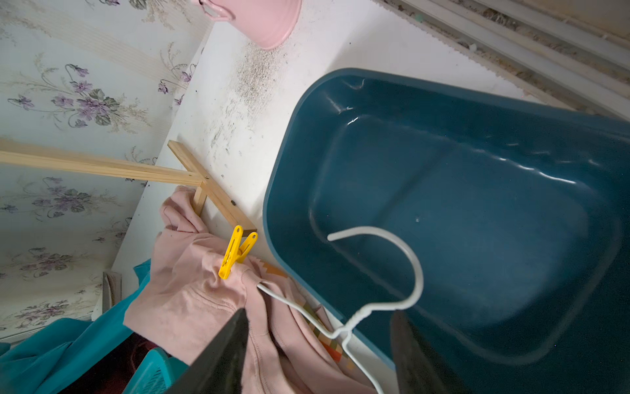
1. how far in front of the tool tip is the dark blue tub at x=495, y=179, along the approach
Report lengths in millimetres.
92 millimetres
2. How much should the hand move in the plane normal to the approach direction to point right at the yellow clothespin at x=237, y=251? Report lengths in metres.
0.090 metres to the left; 0.072 metres down
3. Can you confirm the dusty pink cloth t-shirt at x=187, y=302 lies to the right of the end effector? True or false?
False
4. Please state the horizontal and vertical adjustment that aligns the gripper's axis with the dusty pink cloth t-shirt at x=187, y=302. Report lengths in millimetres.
141 millimetres to the left; 113 millimetres down
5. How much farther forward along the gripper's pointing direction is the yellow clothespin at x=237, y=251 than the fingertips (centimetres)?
13.0 centimetres
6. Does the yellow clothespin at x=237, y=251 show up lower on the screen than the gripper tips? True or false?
False
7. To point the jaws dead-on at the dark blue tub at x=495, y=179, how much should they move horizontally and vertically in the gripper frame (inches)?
5.2 inches to the right; 0.9 inches up
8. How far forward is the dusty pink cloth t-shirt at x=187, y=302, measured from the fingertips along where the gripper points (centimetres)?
10.0 centimetres
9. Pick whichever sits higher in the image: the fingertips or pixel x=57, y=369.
The fingertips
